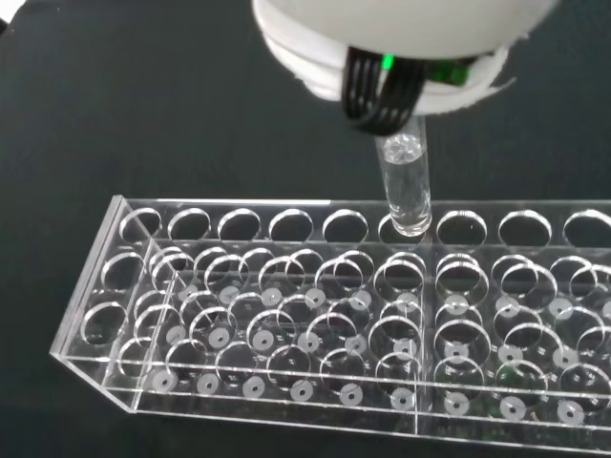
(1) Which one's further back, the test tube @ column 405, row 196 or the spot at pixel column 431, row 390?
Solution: The spot at pixel column 431, row 390.
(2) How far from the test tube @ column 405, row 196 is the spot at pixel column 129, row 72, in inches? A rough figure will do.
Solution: About 12 inches.
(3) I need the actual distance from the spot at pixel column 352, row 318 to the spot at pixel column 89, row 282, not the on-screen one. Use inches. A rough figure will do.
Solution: About 5 inches.
